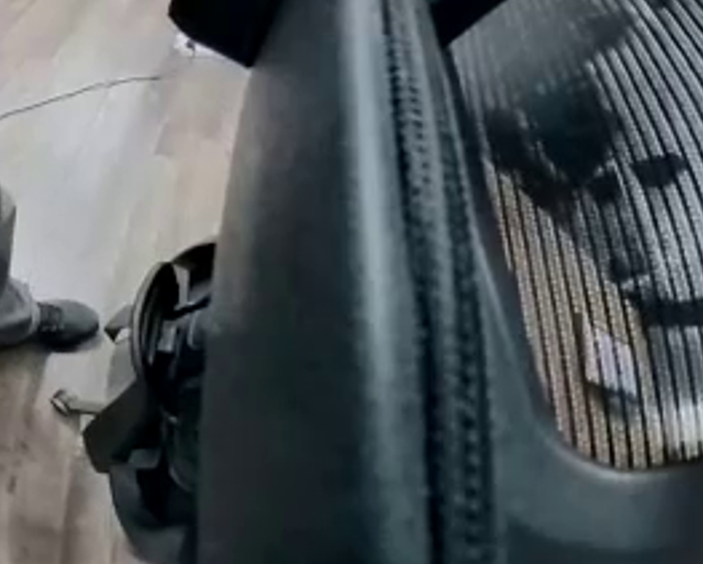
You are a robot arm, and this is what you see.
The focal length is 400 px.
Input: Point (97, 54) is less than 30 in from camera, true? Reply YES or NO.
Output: NO
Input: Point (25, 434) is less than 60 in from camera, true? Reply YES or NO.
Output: YES
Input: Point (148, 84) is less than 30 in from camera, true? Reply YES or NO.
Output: NO
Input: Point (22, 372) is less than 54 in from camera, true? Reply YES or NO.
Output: YES
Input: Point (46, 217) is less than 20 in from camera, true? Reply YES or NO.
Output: NO
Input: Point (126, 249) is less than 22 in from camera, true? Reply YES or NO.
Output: NO
